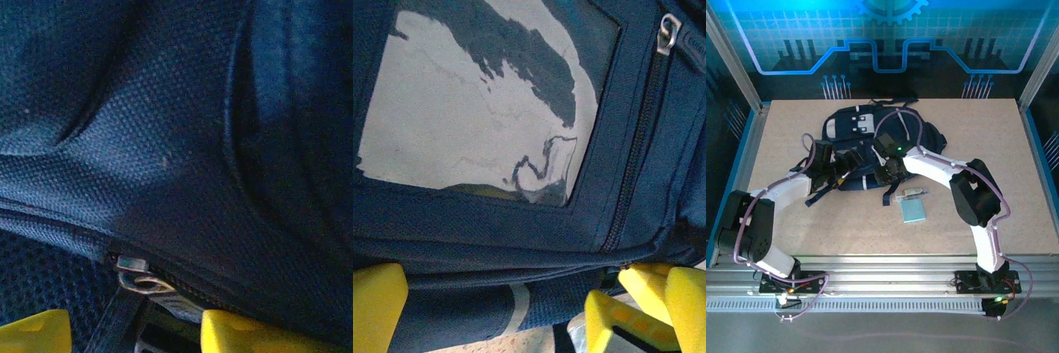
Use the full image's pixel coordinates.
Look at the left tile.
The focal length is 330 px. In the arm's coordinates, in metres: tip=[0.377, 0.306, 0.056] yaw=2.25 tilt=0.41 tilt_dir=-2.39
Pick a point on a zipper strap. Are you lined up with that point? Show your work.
Zipper strap: pixel (177, 302)
Spot straight below the gripper: (136, 324)
Offset right in the image: about 0.010 m
Offset up in the image: about 0.011 m
Image right, in the arm's axes = (cos(yaw), sin(yaw)) = (cos(2.25), sin(2.25)) = (-0.628, 0.778)
Image up, in the arm's axes = (-sin(yaw), cos(yaw)) = (-0.778, -0.628)
Move = offset right * image right + offset up * image up = 0.010 * (-0.628, 0.778) + 0.011 * (-0.778, -0.628) = (-0.015, 0.001) m
Target = tip + move = (0.377, 0.306) + (-0.015, 0.001) = (0.362, 0.307) m
Distance to move = sqrt((-0.015)^2 + 0.001^2) = 0.015 m
Lined up (within 0.02 m)? 0.015 < 0.02, so yes
